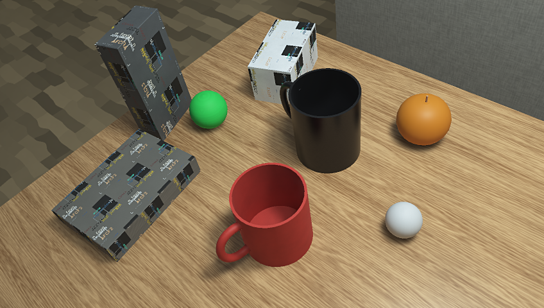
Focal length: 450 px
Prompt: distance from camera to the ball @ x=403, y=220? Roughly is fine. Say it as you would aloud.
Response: Five hundred ten millimetres.

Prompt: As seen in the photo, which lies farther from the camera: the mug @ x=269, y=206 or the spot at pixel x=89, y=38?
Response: The spot at pixel x=89, y=38.

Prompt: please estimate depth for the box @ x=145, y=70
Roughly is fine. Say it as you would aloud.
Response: Six hundred twenty-two millimetres.

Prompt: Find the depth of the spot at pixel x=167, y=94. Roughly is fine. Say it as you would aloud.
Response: Six hundred seventy-nine millimetres.

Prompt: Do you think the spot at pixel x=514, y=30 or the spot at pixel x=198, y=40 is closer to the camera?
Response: The spot at pixel x=514, y=30.

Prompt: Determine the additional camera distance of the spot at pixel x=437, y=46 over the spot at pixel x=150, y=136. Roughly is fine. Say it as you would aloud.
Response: Three hundred nineteen millimetres.

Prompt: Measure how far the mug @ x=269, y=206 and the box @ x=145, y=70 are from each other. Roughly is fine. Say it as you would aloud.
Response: Two hundred fifty-four millimetres.

